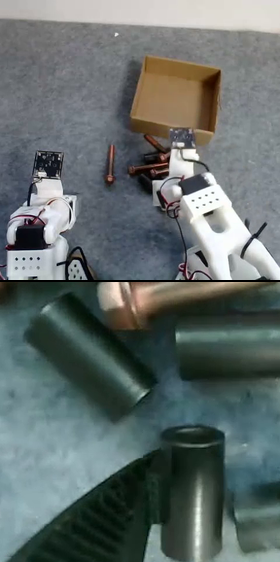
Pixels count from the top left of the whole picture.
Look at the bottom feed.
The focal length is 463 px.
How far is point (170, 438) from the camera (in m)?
0.12
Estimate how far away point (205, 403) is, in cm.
13.1
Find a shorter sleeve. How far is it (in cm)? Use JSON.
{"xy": [265, 524], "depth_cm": 12.9}
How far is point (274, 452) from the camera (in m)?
0.13
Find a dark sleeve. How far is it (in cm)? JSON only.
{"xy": [193, 491], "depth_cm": 11.4}
